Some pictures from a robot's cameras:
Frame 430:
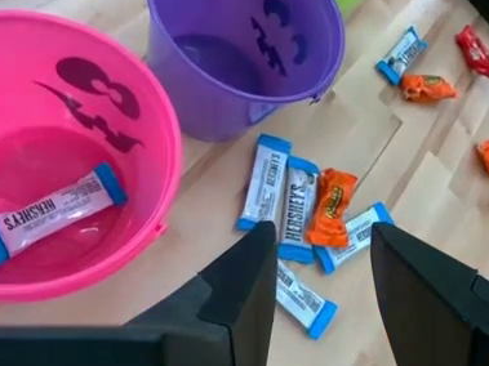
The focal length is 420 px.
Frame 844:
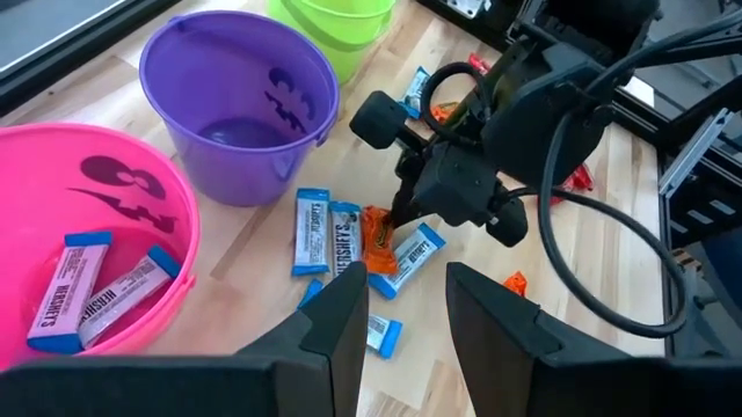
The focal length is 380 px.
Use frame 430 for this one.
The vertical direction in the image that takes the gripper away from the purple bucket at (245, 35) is down.
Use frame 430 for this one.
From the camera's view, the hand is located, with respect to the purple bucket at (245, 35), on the right.
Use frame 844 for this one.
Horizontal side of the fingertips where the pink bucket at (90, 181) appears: left
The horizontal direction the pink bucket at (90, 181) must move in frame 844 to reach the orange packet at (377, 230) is right.
